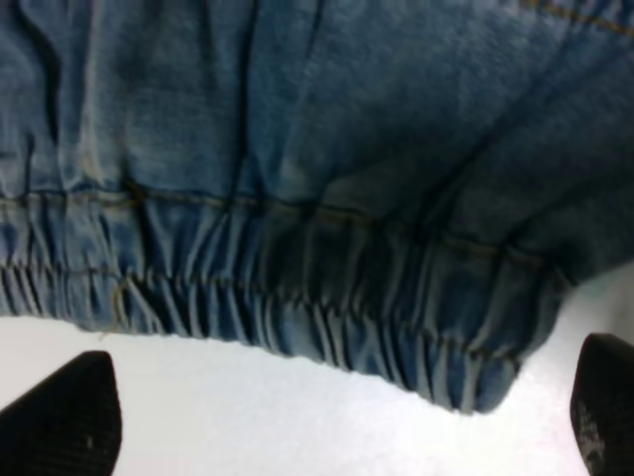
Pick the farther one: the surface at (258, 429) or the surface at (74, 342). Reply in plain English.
The more distant is the surface at (74, 342).
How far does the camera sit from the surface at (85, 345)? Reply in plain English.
The depth is 216 mm.
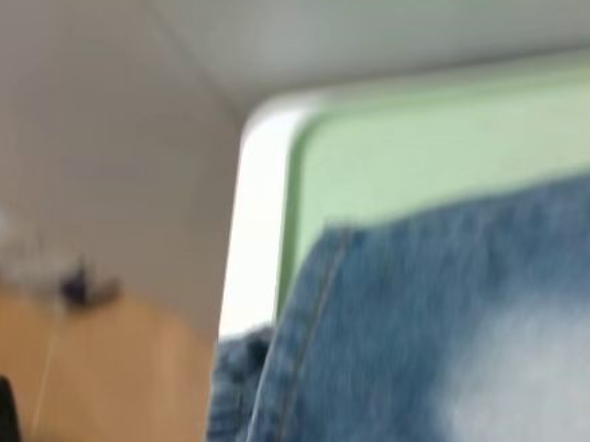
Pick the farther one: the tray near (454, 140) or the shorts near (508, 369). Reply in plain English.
The more distant is the tray.
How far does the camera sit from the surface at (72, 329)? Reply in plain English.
The depth is 1442 mm.
